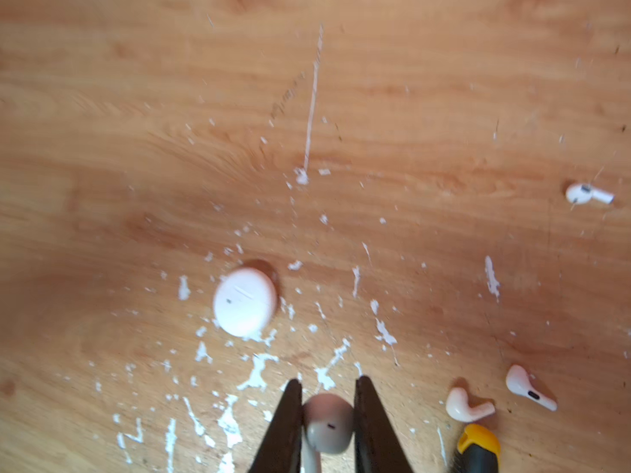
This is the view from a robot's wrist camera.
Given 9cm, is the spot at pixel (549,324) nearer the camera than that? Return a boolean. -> False
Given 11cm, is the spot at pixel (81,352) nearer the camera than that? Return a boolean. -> False
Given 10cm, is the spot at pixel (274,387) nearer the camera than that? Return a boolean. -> False
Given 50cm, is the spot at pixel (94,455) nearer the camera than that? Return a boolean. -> True
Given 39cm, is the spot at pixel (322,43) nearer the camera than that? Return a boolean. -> True
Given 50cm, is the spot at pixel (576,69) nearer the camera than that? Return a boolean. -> True
